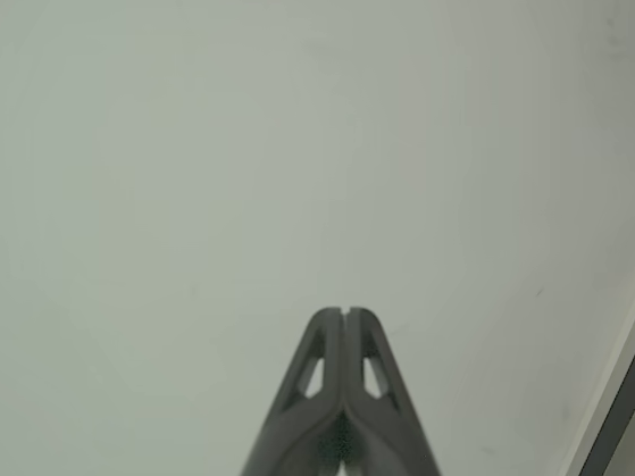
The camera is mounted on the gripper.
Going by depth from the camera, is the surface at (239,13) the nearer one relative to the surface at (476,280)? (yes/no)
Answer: Yes
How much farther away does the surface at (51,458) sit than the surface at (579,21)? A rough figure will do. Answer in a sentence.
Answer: Measured from the camera, the surface at (51,458) sits behind the surface at (579,21) by 25 centimeters.
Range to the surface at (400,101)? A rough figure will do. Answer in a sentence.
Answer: Measured from the camera, the surface at (400,101) is 55 centimeters away.
